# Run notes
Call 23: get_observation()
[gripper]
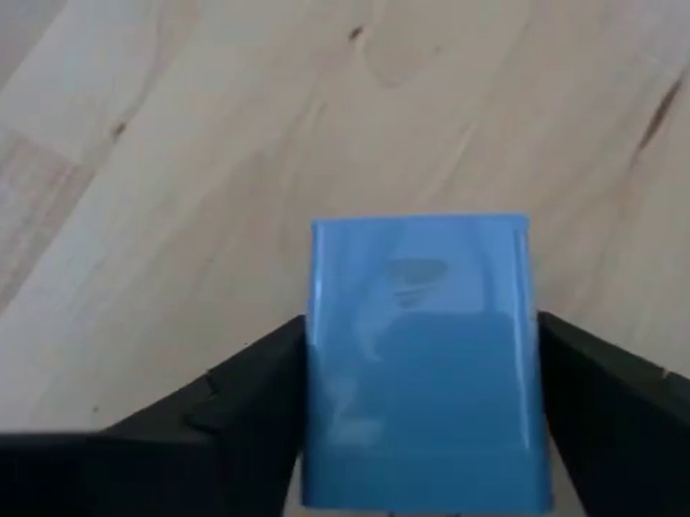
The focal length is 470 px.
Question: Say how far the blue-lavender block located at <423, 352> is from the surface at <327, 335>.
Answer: Approximately 1.8 centimeters.

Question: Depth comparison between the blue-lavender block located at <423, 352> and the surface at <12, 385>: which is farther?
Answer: The surface at <12, 385>.

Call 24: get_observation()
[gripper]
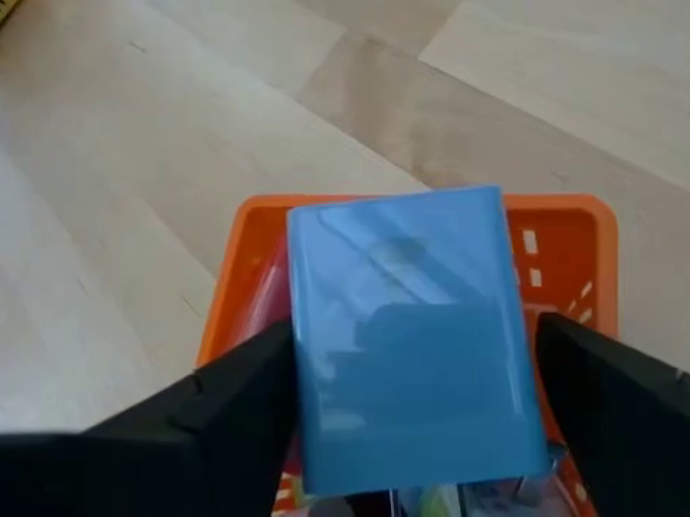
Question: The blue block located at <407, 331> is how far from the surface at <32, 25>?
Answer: Approximately 44.2 centimeters.

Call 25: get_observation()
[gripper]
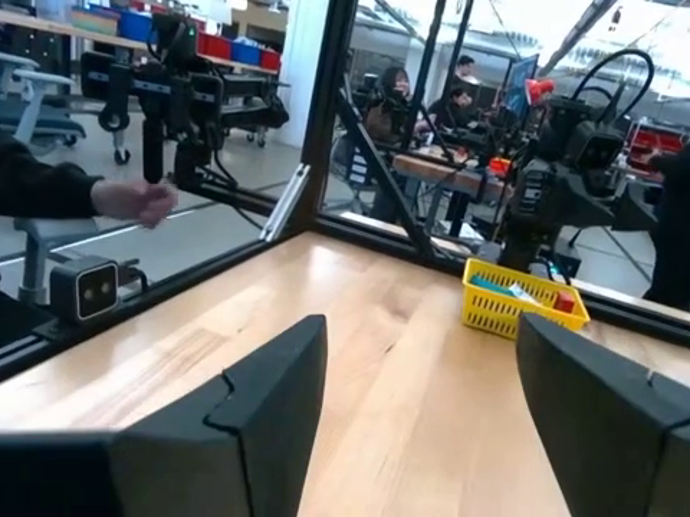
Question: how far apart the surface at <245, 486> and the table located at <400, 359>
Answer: Approximately 42.4 centimeters.

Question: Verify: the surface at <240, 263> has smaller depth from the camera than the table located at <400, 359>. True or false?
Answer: False.

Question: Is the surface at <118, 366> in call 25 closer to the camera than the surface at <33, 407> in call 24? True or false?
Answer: False.

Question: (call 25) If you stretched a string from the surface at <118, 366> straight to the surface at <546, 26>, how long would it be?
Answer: Approximately 417.9 centimeters.

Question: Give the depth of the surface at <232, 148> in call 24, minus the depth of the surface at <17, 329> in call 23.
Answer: 11.5 centimeters.

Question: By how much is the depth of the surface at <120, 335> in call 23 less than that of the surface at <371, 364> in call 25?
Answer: 32.8 centimeters.

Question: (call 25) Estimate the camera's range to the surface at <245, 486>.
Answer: Approximately 6.2 centimeters.

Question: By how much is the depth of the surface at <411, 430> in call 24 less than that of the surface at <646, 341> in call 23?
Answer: 2.1 centimeters.

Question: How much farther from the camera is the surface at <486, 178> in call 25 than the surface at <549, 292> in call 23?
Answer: 192.3 centimeters.

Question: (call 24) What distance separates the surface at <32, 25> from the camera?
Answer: Approximately 38.6 centimeters.

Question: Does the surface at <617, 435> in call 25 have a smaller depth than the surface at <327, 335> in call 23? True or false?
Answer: True.

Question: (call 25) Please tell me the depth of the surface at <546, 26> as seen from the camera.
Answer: Approximately 360.9 centimeters.

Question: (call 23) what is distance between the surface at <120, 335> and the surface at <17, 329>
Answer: Approximately 3.0 centimeters.

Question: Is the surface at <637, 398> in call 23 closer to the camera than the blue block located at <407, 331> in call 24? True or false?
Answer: True.

